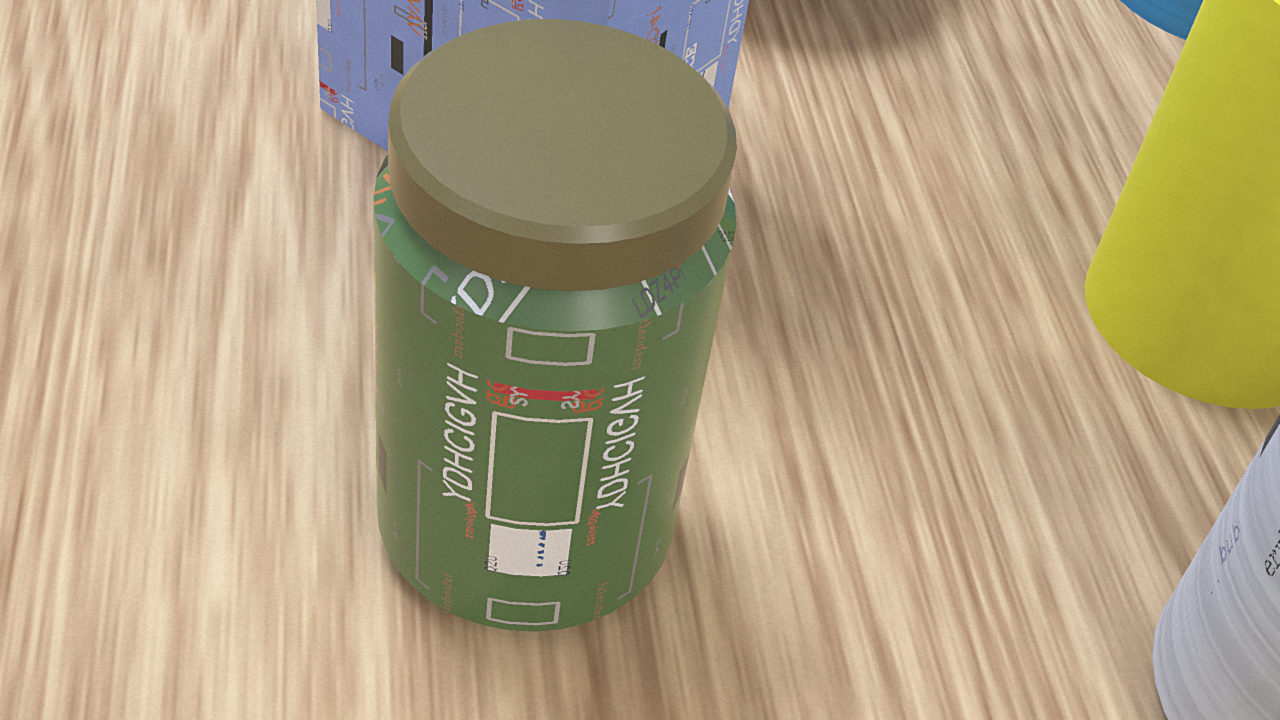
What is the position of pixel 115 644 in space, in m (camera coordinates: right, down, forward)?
(-0.109, 0.059, 0.340)

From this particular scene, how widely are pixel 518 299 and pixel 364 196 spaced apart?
175 millimetres

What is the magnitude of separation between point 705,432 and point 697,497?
21mm

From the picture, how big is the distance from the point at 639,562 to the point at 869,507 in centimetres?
7.0

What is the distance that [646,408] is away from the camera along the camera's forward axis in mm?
304

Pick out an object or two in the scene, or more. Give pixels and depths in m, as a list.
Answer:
- jar (544, 315): 0.280 m

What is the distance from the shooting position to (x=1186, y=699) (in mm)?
341

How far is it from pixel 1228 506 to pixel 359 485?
0.190 metres

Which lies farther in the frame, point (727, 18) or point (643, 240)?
point (727, 18)

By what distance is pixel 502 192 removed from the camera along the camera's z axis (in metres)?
0.273

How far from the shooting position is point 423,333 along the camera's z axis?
0.293 meters

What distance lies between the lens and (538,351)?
0.284 m

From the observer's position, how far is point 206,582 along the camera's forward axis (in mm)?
353

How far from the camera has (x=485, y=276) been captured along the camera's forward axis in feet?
0.921

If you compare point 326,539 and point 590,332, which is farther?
point 326,539

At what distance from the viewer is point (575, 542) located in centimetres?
32.6

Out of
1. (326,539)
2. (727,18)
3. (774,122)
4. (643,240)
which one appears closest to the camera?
(643,240)

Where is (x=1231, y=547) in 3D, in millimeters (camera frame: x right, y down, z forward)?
(117, 37, 324)
